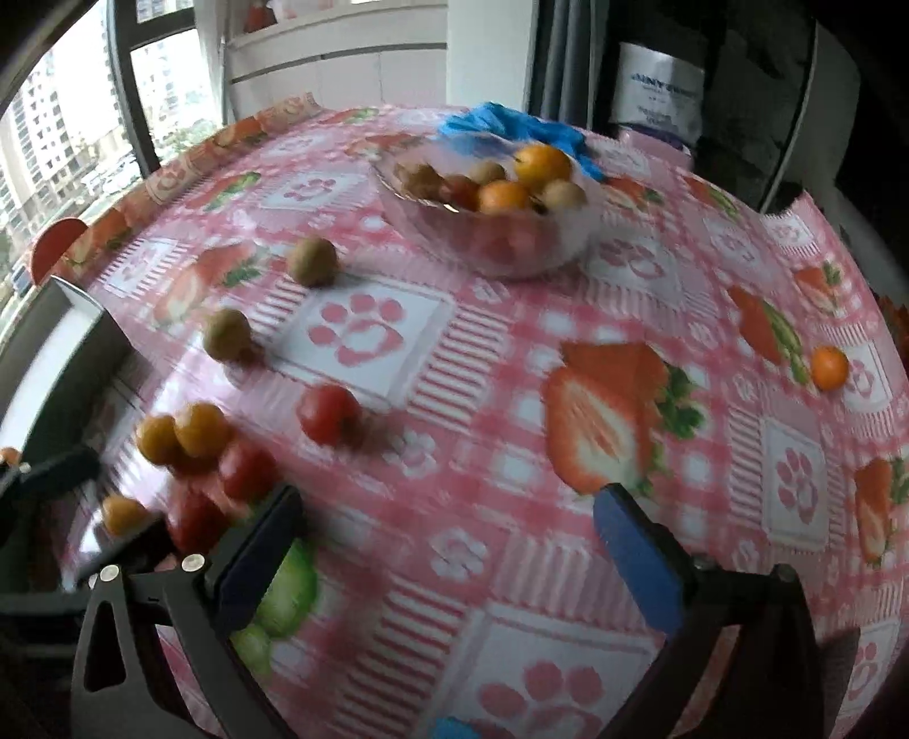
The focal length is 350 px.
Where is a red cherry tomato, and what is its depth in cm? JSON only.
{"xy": [329, 411], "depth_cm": 11.4}
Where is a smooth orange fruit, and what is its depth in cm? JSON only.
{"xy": [203, 432], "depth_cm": 11.0}
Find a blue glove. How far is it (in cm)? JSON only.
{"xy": [509, 124], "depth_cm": 28.9}
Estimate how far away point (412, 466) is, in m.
0.123
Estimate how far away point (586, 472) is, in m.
0.121
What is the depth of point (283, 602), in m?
0.094
